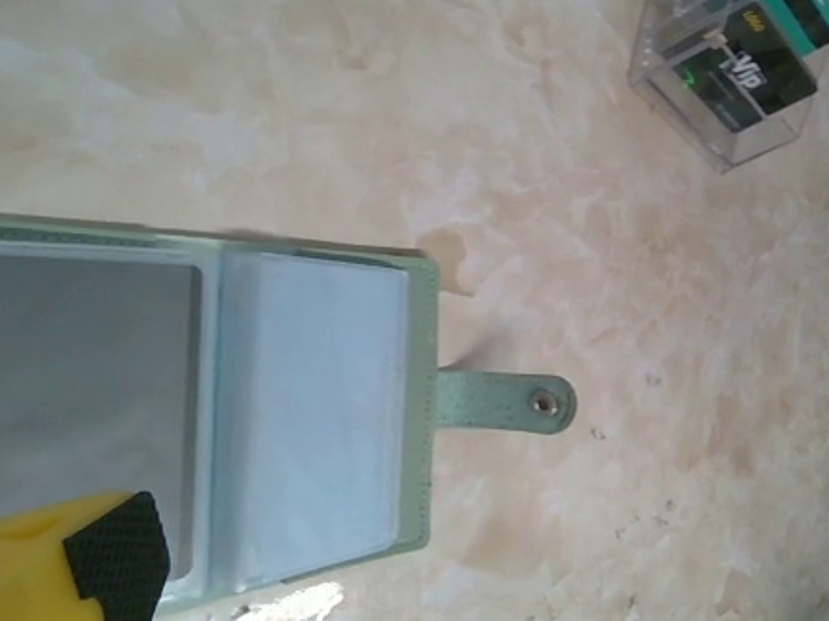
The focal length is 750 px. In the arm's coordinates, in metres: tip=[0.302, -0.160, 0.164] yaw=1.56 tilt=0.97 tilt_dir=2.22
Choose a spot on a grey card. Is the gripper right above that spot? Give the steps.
Grey card: at (80, 380)
Going straight down, the gripper lands at: (99, 424)
Error right in the image ≈ -0.005 m
Error up in the image ≈ 0.011 m
Image right, in the arm's axes = (cos(yaw), sin(yaw)) = (cos(1.56), sin(1.56)) = (0.011, 1.000)
Image up, in the arm's axes = (-sin(yaw), cos(yaw)) = (-1.000, 0.011)
Move = error right × image right + error up × image up = -0.005 × (0.011, 1.000) + 0.011 × (-1.000, 0.011) = (-0.011, -0.005) m
Target = tip + move = (0.302, -0.160) + (-0.011, -0.005) = (0.291, -0.165) m
Distance to move = √((-0.011)² + (-0.005)²) = 0.012 m
Lined up (within 0.02 m)? 0.012 < 0.02, so yes
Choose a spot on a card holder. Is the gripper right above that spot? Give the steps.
Card holder: at (418, 371)
Going straight down, the gripper lands at: (99, 424)
Error right in the image ≈ 0.105 m
Error up in the image ≈ 0.009 m
Image right, in the arm's axes = (cos(yaw), sin(yaw)) = (cos(1.56), sin(1.56)) = (0.011, 1.000)
Image up, in the arm's axes = (-sin(yaw), cos(yaw)) = (-1.000, 0.011)
Move = error right × image right + error up × image up = 0.105 × (0.011, 1.000) + 0.009 × (-1.000, 0.011) = (-0.008, 0.105) m
Target = tip + move = (0.302, -0.160) + (-0.008, 0.105) = (0.294, -0.055) m
Distance to move = √((-0.008)² + 0.105²) = 0.105 m
Lined up (within 0.02 m)? 0.105 ≥ 0.02, so no
